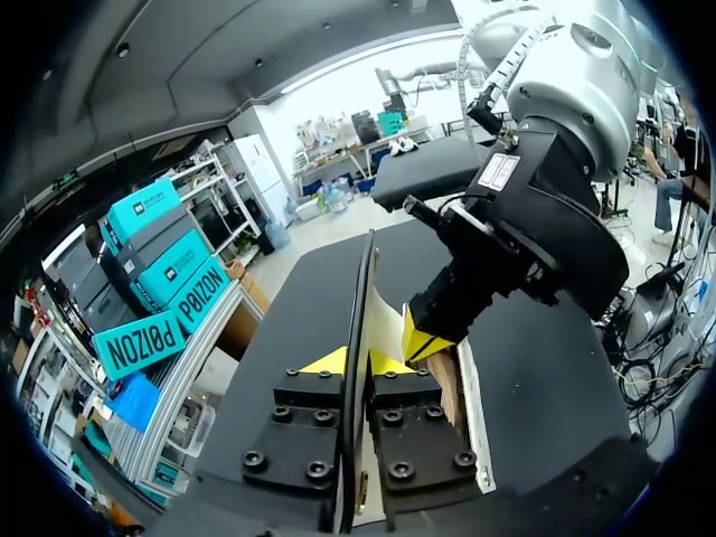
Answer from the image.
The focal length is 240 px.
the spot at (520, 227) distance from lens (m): 0.08
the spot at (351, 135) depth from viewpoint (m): 4.52
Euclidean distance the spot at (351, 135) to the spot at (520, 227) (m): 5.24
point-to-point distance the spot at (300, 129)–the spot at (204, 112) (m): 2.24
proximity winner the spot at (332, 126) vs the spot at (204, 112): spot at (204, 112)
